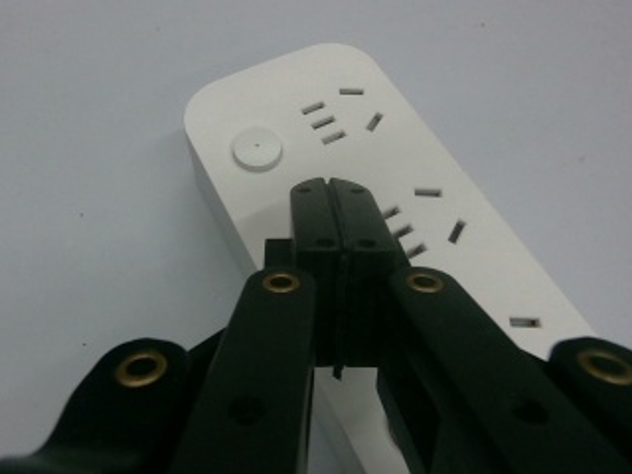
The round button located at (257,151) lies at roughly 12.3 cm from the camera.
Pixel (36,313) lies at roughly 13.1 cm from the camera.
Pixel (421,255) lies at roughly 11.4 cm from the camera.
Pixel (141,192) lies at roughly 15.1 cm from the camera.
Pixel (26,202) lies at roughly 14.7 cm from the camera.
